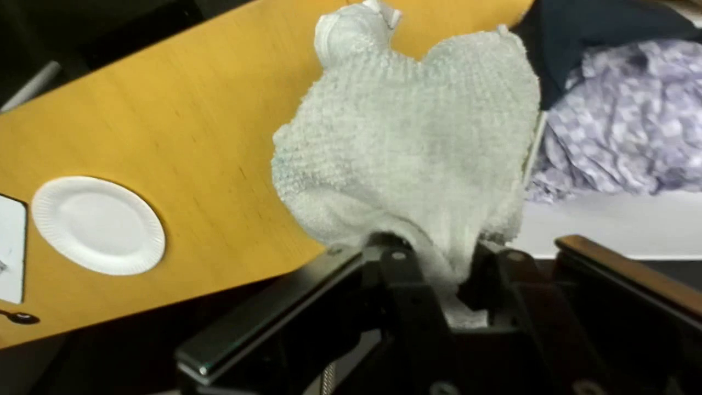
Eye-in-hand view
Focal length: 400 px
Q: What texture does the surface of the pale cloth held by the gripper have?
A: A ribbed, fuzzy texture.
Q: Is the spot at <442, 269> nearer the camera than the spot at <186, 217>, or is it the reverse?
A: The spot at <442, 269>.
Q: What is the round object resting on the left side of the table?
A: It is a white plate.
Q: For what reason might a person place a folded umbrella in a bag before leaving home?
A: A person might do so in order to be prepared for rain later in the day.
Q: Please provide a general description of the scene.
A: A dark mechanical gripper holds a pale cloth above a yellowish wooden surface. A white plate rests on the surface to the left, while crumpled patterned fabric and a dark cloth lie to the right.
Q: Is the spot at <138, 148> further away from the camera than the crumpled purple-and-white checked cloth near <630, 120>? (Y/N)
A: Y.
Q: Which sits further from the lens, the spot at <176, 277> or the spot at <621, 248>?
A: The spot at <176, 277>.
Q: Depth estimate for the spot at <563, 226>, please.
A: 58.9 cm.
